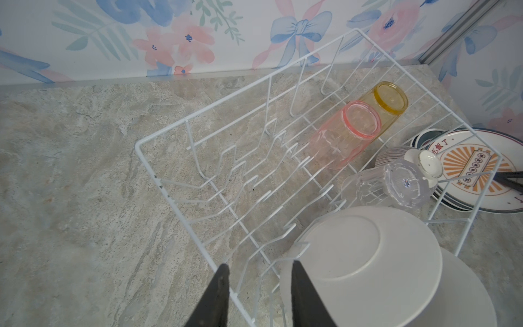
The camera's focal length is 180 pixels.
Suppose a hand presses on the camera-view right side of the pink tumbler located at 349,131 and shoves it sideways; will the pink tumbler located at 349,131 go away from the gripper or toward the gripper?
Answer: toward the gripper
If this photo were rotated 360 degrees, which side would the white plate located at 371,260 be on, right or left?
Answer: right
